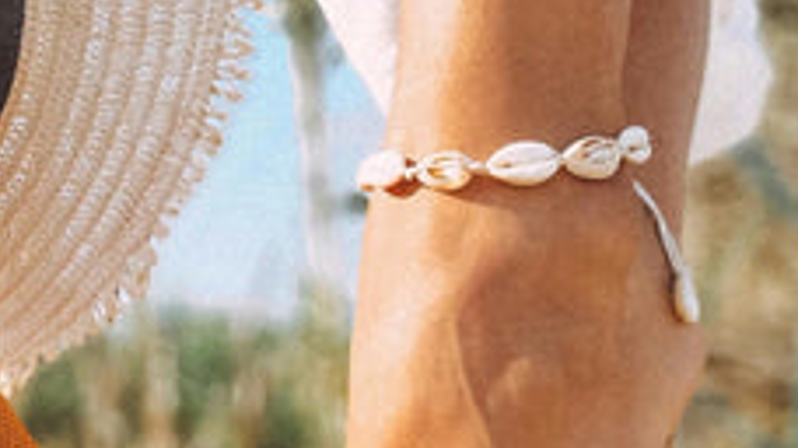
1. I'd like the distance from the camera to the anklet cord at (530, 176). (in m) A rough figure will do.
0.88 meters
